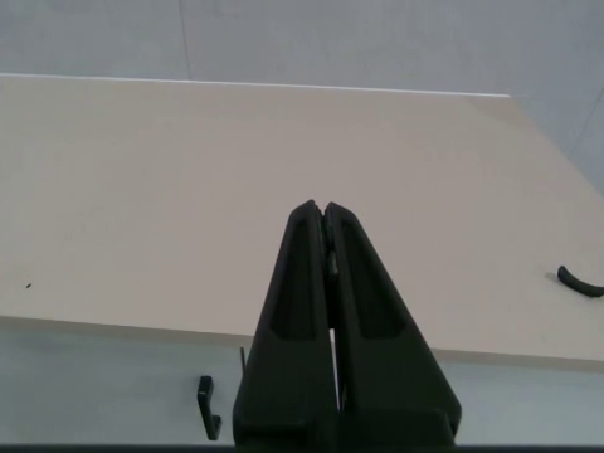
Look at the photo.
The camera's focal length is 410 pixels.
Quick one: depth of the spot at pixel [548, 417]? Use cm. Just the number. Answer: 41.3
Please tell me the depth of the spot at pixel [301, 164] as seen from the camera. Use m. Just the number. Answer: 0.554
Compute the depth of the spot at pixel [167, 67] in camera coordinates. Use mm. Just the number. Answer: 809
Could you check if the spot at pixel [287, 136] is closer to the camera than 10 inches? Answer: No.
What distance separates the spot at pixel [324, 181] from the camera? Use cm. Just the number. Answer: 52.3
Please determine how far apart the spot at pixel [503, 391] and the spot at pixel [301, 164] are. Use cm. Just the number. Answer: 34.8
